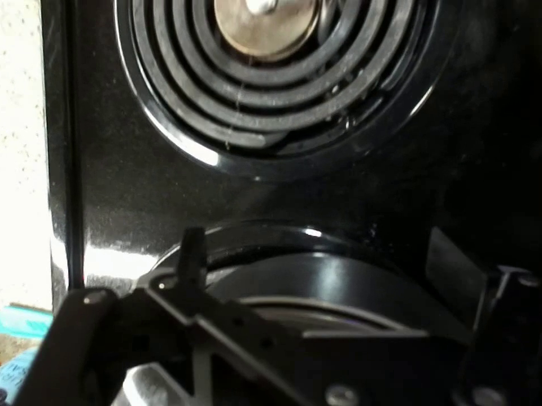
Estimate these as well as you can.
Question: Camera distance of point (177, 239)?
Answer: 26.6 cm

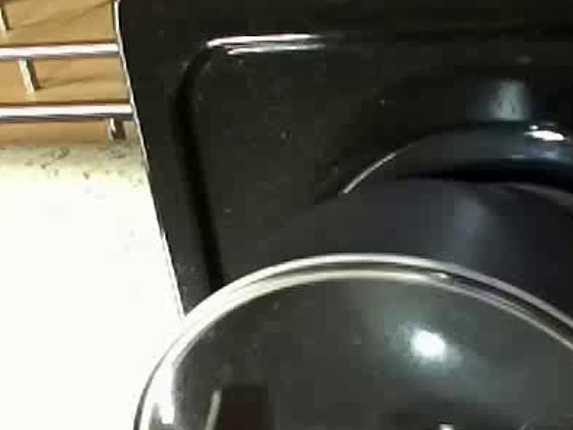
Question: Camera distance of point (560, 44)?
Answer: 36.0 cm

